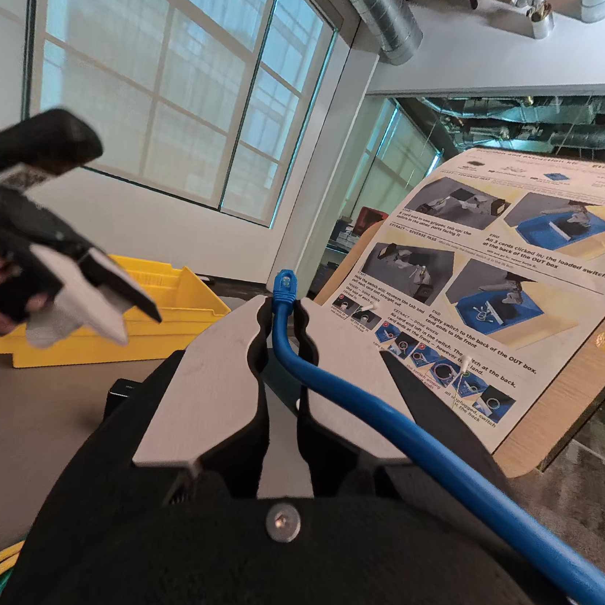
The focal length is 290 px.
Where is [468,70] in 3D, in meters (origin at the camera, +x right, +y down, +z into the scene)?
(1.329, -1.878, 2.605)

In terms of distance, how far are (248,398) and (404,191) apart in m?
5.733

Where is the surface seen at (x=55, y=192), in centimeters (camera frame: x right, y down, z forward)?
(-186.3, -81.2, 214.3)

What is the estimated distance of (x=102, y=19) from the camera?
6.639 ft

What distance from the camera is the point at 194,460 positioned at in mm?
61

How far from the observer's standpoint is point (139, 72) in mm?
2254

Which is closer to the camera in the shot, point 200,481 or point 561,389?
point 200,481

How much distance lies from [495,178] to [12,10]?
2848 millimetres

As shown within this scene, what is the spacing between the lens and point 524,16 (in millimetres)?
2378

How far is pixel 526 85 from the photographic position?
232.9 centimetres

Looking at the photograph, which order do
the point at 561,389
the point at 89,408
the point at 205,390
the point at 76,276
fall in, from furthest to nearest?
the point at 89,408 > the point at 561,389 > the point at 76,276 > the point at 205,390

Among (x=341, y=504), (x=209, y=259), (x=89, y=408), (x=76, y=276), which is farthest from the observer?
(x=209, y=259)

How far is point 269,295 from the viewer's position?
148.41 inches

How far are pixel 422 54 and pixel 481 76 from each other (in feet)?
2.207

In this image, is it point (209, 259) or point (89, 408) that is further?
point (209, 259)

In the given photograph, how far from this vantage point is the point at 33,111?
1.954 meters

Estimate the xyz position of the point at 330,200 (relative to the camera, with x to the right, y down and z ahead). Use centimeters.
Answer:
(30.8, -122.2, 369.7)

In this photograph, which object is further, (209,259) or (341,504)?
(209,259)

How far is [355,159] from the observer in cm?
356.0

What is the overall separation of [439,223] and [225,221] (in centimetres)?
302.0

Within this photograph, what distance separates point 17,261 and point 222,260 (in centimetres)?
327.2

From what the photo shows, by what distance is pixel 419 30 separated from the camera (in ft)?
9.338

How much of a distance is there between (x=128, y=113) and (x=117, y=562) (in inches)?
119.25
